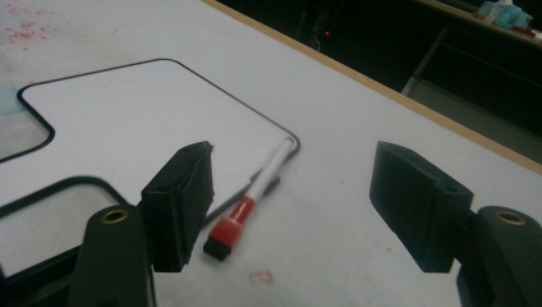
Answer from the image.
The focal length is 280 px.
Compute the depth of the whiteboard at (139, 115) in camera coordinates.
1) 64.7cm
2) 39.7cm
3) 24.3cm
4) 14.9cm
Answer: 3
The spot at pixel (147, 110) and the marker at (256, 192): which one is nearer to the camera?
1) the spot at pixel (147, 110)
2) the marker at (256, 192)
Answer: 2
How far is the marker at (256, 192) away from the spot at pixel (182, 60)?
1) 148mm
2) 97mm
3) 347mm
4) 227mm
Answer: 4
